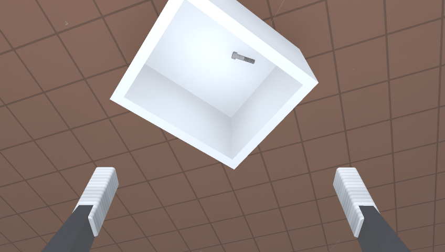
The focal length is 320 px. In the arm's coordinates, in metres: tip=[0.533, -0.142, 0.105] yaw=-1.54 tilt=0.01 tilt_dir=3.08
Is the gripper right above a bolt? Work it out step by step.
Bolt: at (242, 58)
Spot straight below the gripper: (225, 64)
Gap right in the image: about 0.014 m
Gap up in the image: about 0.009 m
Image right, in the arm's axes = (cos(yaw), sin(yaw)) = (cos(-1.54), sin(-1.54)) = (0.031, -1.000)
Image up, in the arm's axes = (-sin(yaw), cos(yaw)) = (1.000, 0.031)
Move = gap right * image right + gap up * image up = 0.014 * (0.031, -1.000) + 0.009 * (1.000, 0.031) = (0.009, -0.014) m
Target = tip + move = (0.533, -0.142) + (0.009, -0.014) = (0.542, -0.156) m
Length of the move = sqrt(0.009^2 + (-0.014)^2) = 0.017 m
Lined up (within 0.02 m)? 0.017 < 0.02, so yes
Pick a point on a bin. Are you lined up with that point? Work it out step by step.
Bin: at (213, 82)
Spot straight below the gripper: (225, 64)
Gap right in the image: about -0.012 m
Gap up in the image: about -0.017 m
Image right, in the arm's axes = (cos(yaw), sin(yaw)) = (cos(-1.54), sin(-1.54)) = (0.031, -1.000)
Image up, in the arm's axes = (-sin(yaw), cos(yaw)) = (1.000, 0.031)
Move = gap right * image right + gap up * image up = -0.012 * (0.031, -1.000) + (-0.017) * (1.000, 0.031) = (-0.017, 0.011) m
Target = tip + move = (0.533, -0.142) + (-0.017, 0.011) = (0.516, -0.131) m
Length of the move = sqrt((-0.017)^2 + 0.011^2) = 0.02025 m
Lined up (within 0.02 m)? 0.02025 >= 0.02, so no
